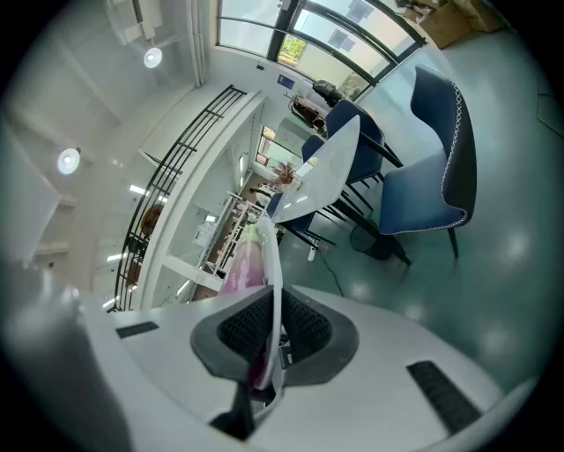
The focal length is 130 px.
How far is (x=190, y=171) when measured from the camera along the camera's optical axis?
263.8 centimetres

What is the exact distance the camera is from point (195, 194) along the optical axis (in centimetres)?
282.7

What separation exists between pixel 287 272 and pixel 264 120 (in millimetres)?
5303

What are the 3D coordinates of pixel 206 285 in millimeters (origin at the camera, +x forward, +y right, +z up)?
(2765, -1791, -1491)

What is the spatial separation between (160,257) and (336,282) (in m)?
3.608

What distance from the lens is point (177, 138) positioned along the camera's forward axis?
8.885 feet

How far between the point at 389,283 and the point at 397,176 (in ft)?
2.305

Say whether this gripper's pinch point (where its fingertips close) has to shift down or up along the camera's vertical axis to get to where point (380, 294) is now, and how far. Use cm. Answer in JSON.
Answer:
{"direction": "down", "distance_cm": 45.0}

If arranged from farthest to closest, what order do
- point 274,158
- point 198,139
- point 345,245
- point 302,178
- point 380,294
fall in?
point 274,158
point 198,139
point 345,245
point 302,178
point 380,294

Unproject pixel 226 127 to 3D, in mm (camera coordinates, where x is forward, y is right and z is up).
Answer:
(2949, -1455, 2531)

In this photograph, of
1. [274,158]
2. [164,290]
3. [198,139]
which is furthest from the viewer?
[274,158]

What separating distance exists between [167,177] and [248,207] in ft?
7.513

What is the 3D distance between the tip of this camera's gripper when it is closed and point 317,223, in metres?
1.982

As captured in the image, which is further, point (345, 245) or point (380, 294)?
point (345, 245)

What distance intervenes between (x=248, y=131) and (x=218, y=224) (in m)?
3.966

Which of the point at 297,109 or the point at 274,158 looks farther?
the point at 274,158

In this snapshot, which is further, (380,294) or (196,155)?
(196,155)

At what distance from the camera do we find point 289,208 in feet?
3.400

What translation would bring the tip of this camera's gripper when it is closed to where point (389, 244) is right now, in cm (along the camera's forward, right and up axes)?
(50.5, 59.5, -6.2)

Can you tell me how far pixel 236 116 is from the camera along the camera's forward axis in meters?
3.017

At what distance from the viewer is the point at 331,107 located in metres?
2.486

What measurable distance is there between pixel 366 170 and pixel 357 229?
0.429m

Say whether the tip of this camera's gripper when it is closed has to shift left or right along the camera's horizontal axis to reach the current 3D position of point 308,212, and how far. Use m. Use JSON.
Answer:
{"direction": "right", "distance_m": 0.143}

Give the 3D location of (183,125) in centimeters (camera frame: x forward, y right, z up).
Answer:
(274.0, -275.5, 273.1)

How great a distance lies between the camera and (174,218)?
8.456ft

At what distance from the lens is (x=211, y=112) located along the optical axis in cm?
299.6

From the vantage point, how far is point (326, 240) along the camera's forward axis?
142.9cm
